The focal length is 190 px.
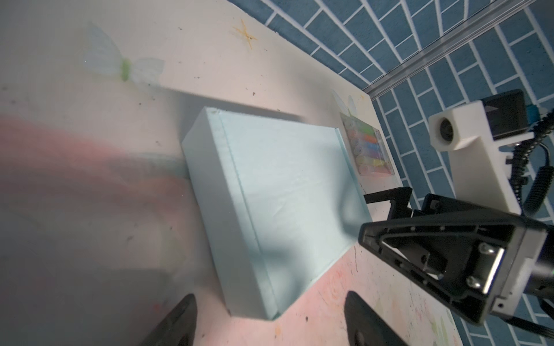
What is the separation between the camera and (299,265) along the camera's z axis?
116 mm

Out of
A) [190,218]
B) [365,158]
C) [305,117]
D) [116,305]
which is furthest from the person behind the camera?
[365,158]

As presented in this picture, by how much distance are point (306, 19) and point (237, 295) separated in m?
0.377

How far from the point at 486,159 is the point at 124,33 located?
0.271m

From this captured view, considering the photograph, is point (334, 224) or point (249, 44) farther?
point (249, 44)

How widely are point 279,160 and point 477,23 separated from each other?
2.070 ft

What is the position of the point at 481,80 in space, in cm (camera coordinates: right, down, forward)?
(48.9, -23.4, 45.0)

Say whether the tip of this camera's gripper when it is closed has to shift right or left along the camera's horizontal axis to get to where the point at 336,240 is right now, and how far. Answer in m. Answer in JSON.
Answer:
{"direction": "right", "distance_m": 0.052}

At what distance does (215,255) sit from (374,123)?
52.6cm

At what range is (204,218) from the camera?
122mm

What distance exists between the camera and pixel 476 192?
0.163 metres

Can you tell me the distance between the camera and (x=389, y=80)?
55.2 cm

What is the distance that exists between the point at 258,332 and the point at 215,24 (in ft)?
0.824

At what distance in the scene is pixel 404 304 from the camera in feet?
0.980

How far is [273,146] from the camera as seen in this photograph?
13.2 cm

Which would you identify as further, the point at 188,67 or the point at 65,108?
the point at 188,67

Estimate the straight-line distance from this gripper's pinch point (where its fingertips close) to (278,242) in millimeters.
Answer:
28

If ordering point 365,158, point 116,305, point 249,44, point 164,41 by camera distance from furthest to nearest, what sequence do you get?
1. point 365,158
2. point 249,44
3. point 164,41
4. point 116,305

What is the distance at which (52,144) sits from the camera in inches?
3.50

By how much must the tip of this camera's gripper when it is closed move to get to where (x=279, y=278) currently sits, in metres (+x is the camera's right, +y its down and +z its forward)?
(0.006, -0.006, 0.010)

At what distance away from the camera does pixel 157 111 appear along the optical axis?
0.126 meters

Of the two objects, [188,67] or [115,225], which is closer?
[115,225]

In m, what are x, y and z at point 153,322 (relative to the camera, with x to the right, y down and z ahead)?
(-0.056, 0.060, 0.094)

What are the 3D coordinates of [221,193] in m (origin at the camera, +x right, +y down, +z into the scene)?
(-0.026, 0.002, 0.103)

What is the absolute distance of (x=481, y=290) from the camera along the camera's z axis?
0.382 feet

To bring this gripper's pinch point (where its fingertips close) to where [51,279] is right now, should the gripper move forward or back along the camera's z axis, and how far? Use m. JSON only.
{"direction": "back", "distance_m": 0.017}

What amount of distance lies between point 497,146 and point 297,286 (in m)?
0.178
